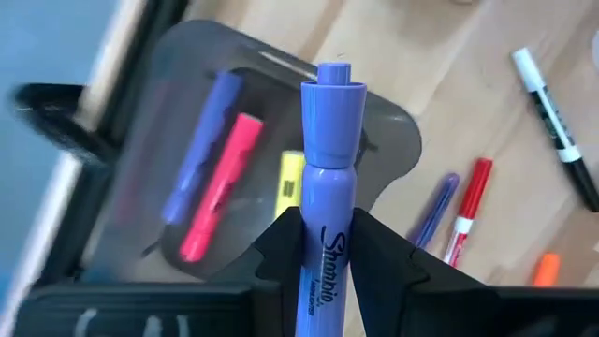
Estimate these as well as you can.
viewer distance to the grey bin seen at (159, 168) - 23.3 cm
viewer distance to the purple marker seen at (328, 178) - 8.6 cm
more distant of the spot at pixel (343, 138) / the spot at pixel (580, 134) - the spot at pixel (580, 134)
